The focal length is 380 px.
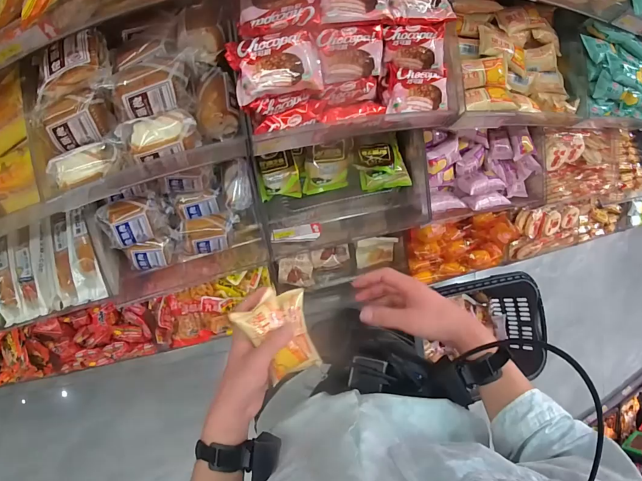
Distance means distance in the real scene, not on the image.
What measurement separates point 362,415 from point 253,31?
1.516ft

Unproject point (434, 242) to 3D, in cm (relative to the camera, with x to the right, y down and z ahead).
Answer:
(25.2, 0.2, 80.8)

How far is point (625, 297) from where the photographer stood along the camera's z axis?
1.705 meters

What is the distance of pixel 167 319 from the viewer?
30.70 inches

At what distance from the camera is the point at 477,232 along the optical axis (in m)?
0.881

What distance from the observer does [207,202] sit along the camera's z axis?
675 mm

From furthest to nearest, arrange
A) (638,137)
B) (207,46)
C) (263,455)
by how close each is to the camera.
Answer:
1. (638,137)
2. (207,46)
3. (263,455)

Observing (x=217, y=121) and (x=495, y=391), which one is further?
(x=217, y=121)

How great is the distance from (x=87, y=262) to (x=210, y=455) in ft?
1.366

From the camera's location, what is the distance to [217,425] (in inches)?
15.32

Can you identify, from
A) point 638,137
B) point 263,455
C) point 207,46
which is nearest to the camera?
point 263,455

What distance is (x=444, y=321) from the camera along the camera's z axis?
42.0 centimetres

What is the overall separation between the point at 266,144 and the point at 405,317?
0.285m

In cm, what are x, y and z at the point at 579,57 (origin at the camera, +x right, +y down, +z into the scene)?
(47.6, -36.7, 52.3)

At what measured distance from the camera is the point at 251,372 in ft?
1.340

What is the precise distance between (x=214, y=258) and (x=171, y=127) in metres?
0.398

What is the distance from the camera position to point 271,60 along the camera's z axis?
39.6 cm

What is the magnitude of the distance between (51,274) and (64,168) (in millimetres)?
320

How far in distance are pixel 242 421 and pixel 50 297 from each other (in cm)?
49.2

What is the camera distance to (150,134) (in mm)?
416

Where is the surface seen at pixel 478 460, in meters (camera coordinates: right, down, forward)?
(0.139, 0.193, 0.268)

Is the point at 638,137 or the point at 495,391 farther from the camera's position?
the point at 638,137
